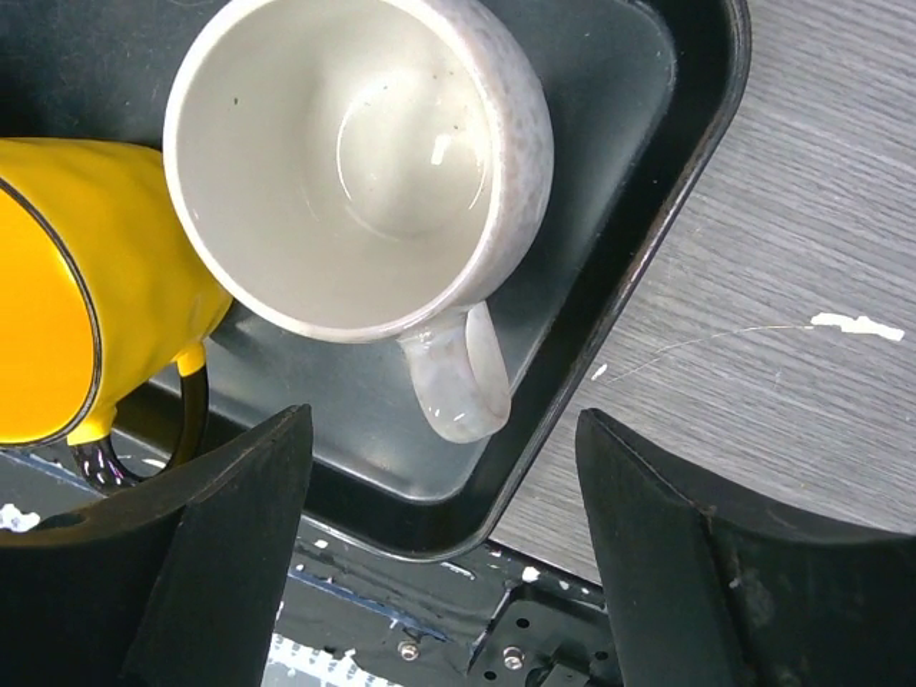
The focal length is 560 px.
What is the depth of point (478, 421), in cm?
15.1
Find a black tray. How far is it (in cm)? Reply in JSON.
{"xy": [644, 78], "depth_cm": 18.0}
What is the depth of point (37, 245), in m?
0.140
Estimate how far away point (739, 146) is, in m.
0.184
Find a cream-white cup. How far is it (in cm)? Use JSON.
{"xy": [358, 146], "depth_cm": 18.9}
